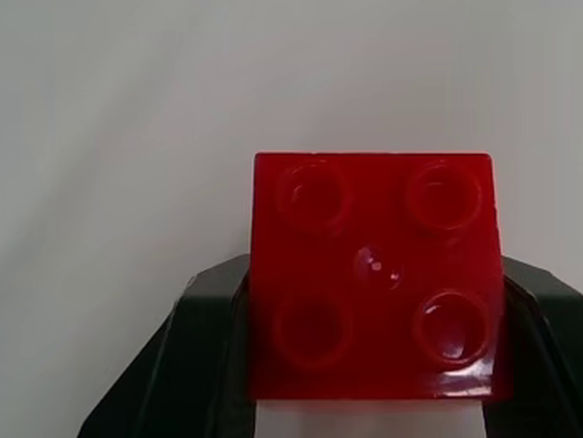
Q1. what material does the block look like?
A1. Shiny plastic

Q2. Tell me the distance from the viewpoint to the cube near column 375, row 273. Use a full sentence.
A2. Along the camera's viewing axis, the cube near column 375, row 273 is 7.8 cm out.

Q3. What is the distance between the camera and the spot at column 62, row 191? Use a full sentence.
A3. The spot at column 62, row 191 lies at roughly 13.6 cm from the camera.

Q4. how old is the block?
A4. Can't tell from the photo

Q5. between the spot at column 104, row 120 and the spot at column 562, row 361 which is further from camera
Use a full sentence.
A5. Seen from the camera, of the spot at column 104, row 120 and the spot at column 562, row 361 the further one is the spot at column 104, row 120.

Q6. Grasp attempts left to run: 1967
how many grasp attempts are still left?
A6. 1967 grasp attempts

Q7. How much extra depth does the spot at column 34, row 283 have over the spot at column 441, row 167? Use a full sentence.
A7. The depth of the spot at column 34, row 283 minus the depth of the spot at column 441, row 167 comes out to 4.8 cm.

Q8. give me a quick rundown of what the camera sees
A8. A glossy red block with four round features on its face sits in the lower middle of the view, between two dark gripper fingers. The background is a plain pale grey surface, with nothing else obvious on it.

